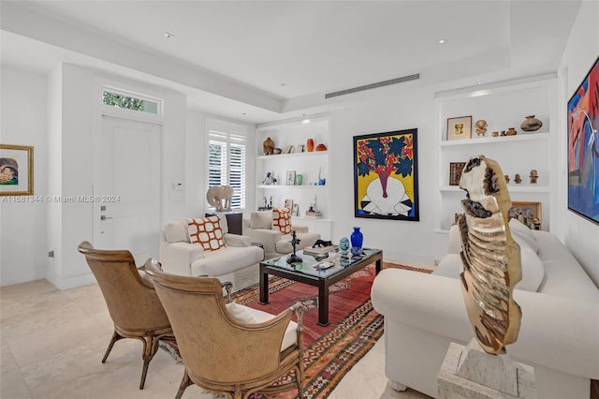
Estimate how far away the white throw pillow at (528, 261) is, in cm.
163.6
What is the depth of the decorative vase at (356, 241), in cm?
379.3
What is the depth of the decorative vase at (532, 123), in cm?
398.0
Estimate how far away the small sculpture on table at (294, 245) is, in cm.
341.0
